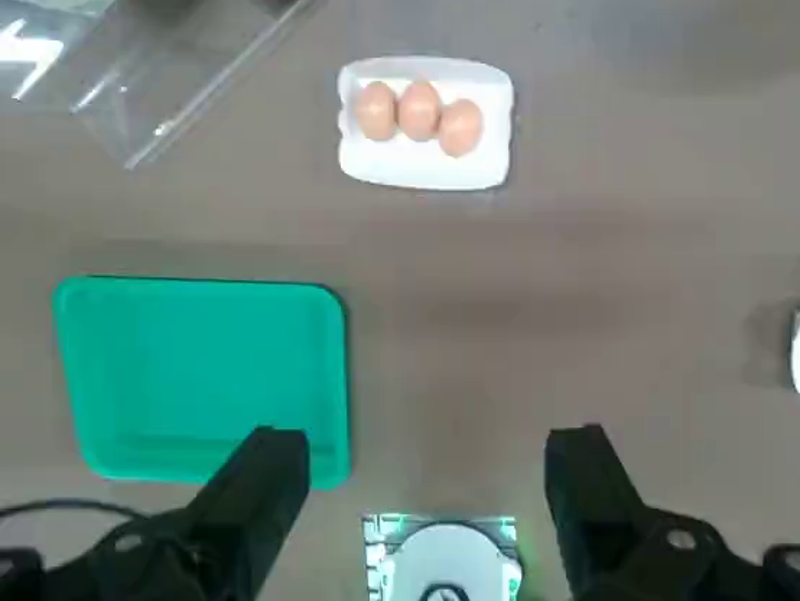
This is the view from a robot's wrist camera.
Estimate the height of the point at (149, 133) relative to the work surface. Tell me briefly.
It's 0 mm up.
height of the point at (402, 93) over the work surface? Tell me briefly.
Its height is 22 mm.
